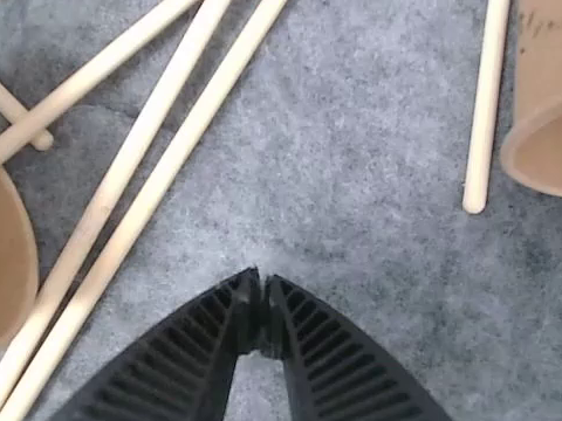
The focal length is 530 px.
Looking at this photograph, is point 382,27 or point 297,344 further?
point 382,27

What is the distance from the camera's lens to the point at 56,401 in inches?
5.51

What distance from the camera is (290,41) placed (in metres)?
0.15

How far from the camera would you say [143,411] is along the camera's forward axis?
0.09 m

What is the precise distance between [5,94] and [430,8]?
118 millimetres

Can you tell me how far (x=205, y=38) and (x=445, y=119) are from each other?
69mm

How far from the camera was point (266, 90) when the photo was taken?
14.5cm

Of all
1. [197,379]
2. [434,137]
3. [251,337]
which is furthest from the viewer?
[434,137]

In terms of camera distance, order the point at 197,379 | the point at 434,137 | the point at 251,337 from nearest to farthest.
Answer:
the point at 197,379, the point at 251,337, the point at 434,137

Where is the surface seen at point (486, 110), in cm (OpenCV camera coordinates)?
(5.5, -2.7, 13.9)

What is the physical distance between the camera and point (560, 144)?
0.421ft

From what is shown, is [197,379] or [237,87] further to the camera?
[237,87]

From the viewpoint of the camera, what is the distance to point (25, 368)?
5.49 inches

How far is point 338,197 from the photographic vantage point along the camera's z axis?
141 millimetres

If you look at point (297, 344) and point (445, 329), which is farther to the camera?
point (445, 329)

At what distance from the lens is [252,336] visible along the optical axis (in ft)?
0.40

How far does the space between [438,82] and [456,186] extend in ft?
0.10

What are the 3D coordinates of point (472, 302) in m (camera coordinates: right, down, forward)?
(0.050, 0.024, 0.136)

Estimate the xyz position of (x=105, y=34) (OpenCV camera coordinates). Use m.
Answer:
(-0.049, -0.049, 0.148)

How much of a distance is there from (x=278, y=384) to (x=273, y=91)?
0.08m

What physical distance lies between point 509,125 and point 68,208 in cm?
12.1

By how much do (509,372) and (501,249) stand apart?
0.03 m

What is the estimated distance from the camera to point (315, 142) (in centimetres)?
14.3
